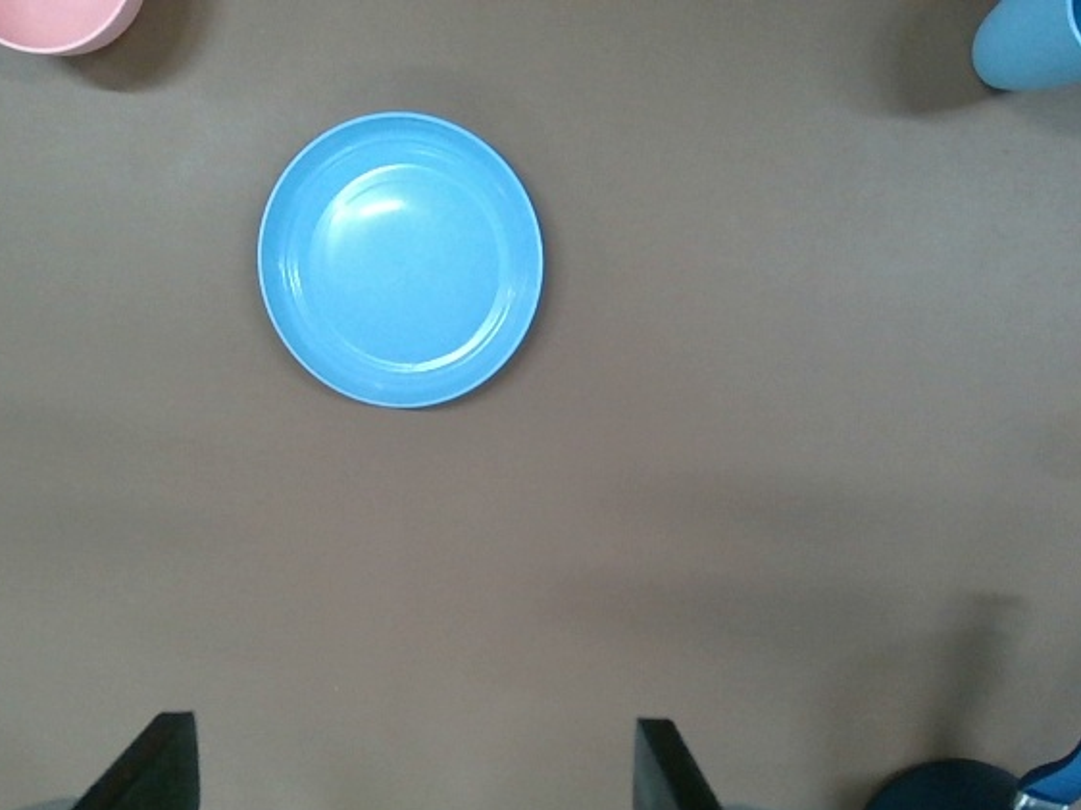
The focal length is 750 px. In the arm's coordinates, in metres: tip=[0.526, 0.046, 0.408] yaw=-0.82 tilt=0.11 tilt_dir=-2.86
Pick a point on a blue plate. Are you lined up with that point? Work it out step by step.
Blue plate: pixel (401, 260)
Where the gripper would land: (480, 425)
Gap right in the picture ≈ -0.056 m
Gap up in the picture ≈ 0.122 m
Picture right, in the arm's axes = (cos(yaw), sin(yaw)) = (cos(-0.82), sin(-0.82)) = (0.682, -0.731)
Picture up, in the arm's axes = (-sin(yaw), cos(yaw)) = (0.731, 0.682)
Move = gap right × picture right + gap up × picture up = -0.056 × (0.682, -0.731) + 0.122 × (0.731, 0.682) = (0.051, 0.124) m
New position = tip + move = (0.526, 0.046) + (0.051, 0.124) = (0.577, 0.170) m
Distance to move = √(0.051² + 0.124²) = 0.134 m
Lined up (within 0.02 m)? 0.134 ≥ 0.02, so no
